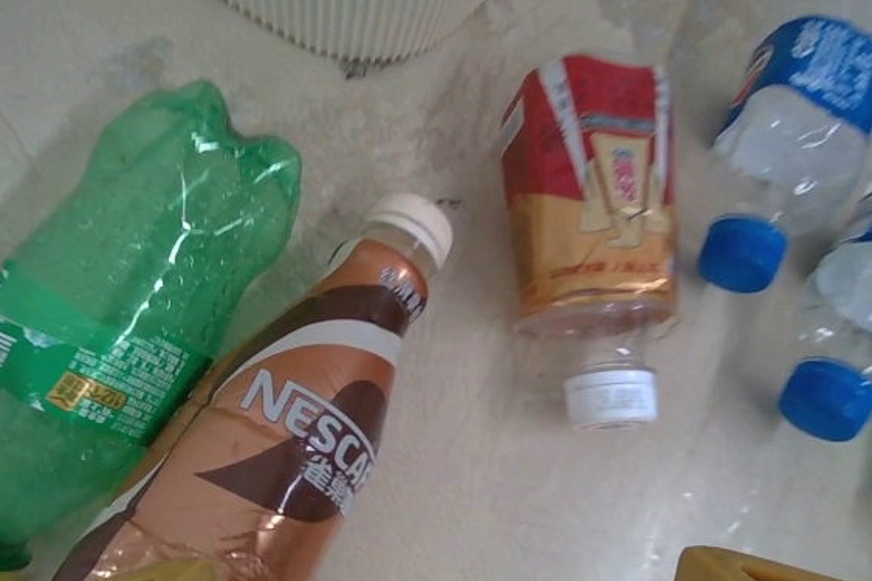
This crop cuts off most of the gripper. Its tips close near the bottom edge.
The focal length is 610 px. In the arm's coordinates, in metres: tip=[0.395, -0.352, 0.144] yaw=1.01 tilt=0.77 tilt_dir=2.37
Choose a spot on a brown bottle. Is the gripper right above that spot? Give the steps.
Brown bottle: at (248, 484)
Spot straight below the gripper: (368, 557)
Error right in the picture ≈ -0.036 m
Error up in the picture ≈ 0.018 m
Picture right, in the arm's axes = (cos(yaw), sin(yaw)) = (cos(1.01), sin(1.01)) = (0.532, 0.847)
Picture up, in the arm's axes = (-sin(yaw), cos(yaw)) = (-0.847, 0.532)
Move = error right × picture right + error up × picture up = -0.036 × (0.532, 0.847) + 0.018 × (-0.847, 0.532) = (-0.034, -0.021) m
New position = tip + move = (0.395, -0.352) + (-0.034, -0.021) = (0.361, -0.373) m
Distance to move = √((-0.034)² + (-0.021)²) = 0.040 m
Lined up (within 0.02 m)? 0.040 ≥ 0.02, so no
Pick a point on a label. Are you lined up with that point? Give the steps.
Label: at (820, 58)
Spot straight below the gripper: (368, 557)
Error right in the picture ≈ 0.168 m
Error up in the picture ≈ 0.194 m
Picture right, in the arm's axes = (cos(yaw), sin(yaw)) = (cos(1.01), sin(1.01)) = (0.532, 0.847)
Picture up, in the arm's axes = (-sin(yaw), cos(yaw)) = (-0.847, 0.532)
Move = error right × picture right + error up × picture up = 0.168 × (0.532, 0.847) + 0.194 × (-0.847, 0.532) = (-0.075, 0.246) m
New position = tip + move = (0.395, -0.352) + (-0.075, 0.246) = (0.320, -0.106) m
Distance to move = √((-0.075)² + 0.246²) = 0.257 m
Lined up (within 0.02 m)? 0.257 ≥ 0.02, so no
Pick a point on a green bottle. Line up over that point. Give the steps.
Green bottle: at (93, 330)
Spot straight below the gripper: (368, 557)
Error right in the picture ≈ -0.079 m
Error up in the picture ≈ 0.056 m
Picture right, in the arm's axes = (cos(yaw), sin(yaw)) = (cos(1.01), sin(1.01)) = (0.532, 0.847)
Picture up, in the arm's axes = (-sin(yaw), cos(yaw)) = (-0.847, 0.532)
Move = error right × picture right + error up × picture up = -0.079 × (0.532, 0.847) + 0.056 × (-0.847, 0.532) = (-0.089, -0.037) m
New position = tip + move = (0.395, -0.352) + (-0.089, -0.037) = (0.306, -0.389) m
Distance to move = √((-0.089)² + (-0.037)²) = 0.096 m
Lined up before the move (within 0.02 m)? 0.096 ≥ 0.02, so no
